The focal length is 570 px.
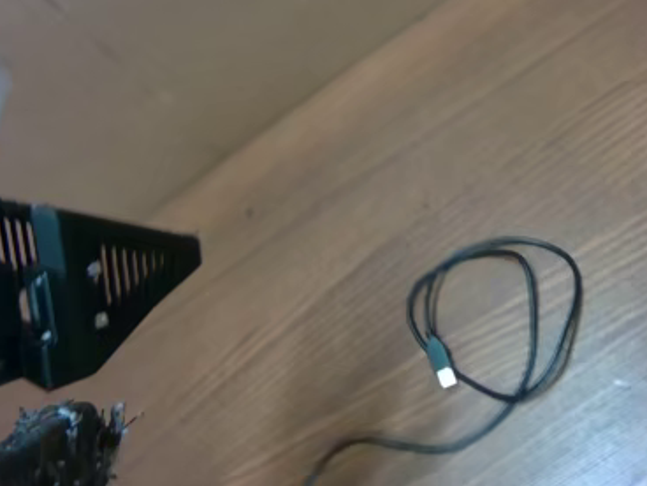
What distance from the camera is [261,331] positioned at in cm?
59.2

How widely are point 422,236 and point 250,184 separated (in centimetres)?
25.3

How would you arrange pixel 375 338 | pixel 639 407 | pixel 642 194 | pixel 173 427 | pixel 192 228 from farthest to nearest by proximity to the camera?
pixel 192 228 → pixel 173 427 → pixel 375 338 → pixel 642 194 → pixel 639 407

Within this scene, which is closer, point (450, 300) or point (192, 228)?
point (450, 300)

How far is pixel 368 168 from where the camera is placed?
0.614 m

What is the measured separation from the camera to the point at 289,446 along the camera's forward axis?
517 millimetres

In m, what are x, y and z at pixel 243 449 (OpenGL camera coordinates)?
(-0.071, -0.189, -0.541)

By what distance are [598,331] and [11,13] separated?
0.597 m

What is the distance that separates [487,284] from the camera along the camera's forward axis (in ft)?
1.573

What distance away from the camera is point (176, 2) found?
1.968ft

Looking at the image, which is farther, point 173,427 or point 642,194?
point 173,427

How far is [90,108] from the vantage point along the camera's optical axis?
2.163 ft

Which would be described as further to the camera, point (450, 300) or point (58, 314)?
point (450, 300)

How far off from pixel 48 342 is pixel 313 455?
1.048 feet

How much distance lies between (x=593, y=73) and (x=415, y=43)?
22.1 centimetres

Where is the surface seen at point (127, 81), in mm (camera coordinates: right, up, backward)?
(-210, 176, -648)

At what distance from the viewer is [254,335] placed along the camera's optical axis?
59.5 cm

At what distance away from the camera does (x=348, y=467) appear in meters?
0.477

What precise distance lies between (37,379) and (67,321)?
0.092ft

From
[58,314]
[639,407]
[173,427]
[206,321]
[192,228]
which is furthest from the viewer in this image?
[192,228]

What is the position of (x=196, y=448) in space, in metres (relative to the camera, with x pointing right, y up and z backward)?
(-0.119, -0.196, -0.571)

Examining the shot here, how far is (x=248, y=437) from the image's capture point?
54.4cm

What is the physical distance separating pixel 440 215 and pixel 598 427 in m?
0.233
